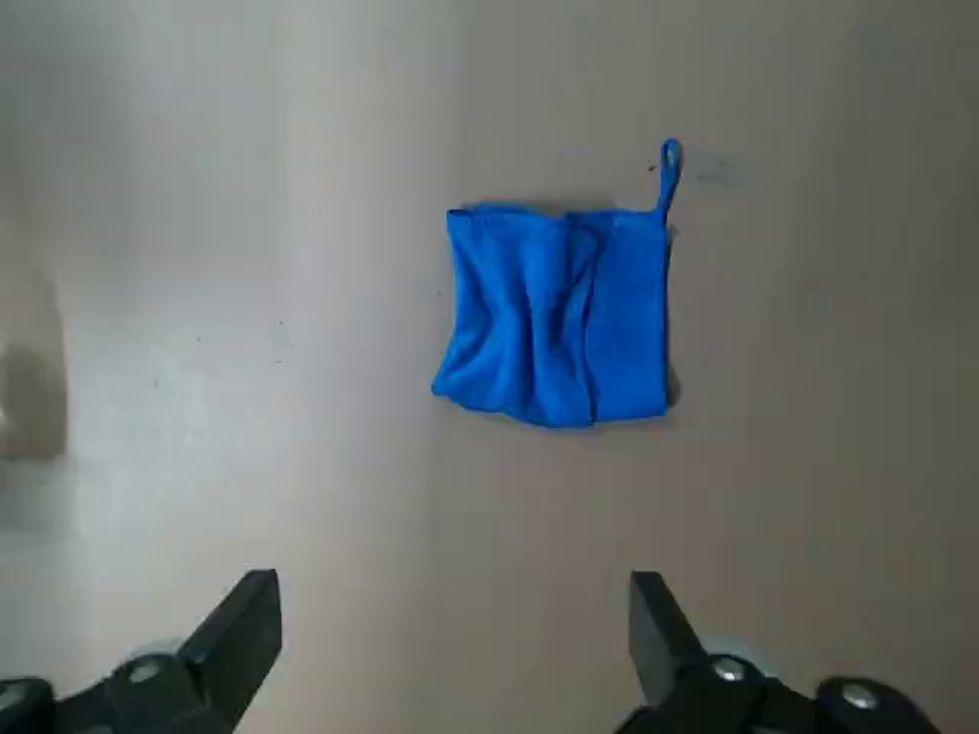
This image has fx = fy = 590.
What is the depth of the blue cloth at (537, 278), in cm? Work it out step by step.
Actual span ≈ 14.1 cm
Endpoints: (455, 274), (664, 286)
Span in pixels = √((664 - 455)² + (286 - 274)²) = 209 px
Depth = focal length × actual span / span in pixels = 590 × 14.1 / 209 = 39.8 cm
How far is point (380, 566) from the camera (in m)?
0.47
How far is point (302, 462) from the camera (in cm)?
44.9
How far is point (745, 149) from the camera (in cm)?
38.2
